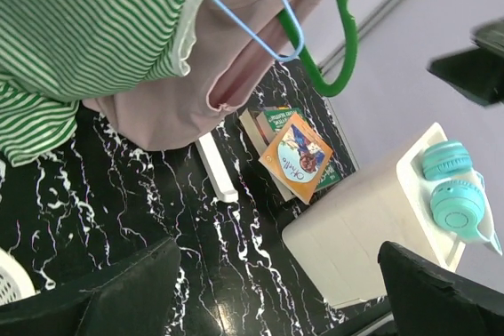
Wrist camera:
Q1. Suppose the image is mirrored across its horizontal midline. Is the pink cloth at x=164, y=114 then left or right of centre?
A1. left

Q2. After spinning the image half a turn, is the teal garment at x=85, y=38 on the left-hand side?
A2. no

